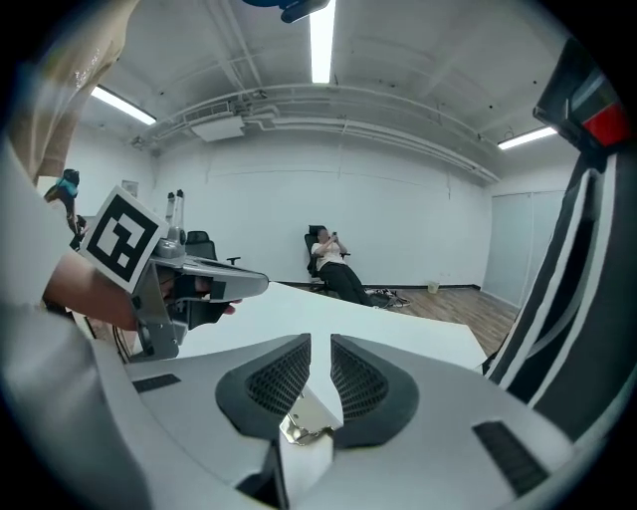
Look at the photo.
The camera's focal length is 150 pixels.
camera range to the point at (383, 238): 2.68 m
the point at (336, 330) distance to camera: 0.45 m
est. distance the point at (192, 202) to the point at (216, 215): 0.70 m
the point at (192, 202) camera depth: 2.47 m
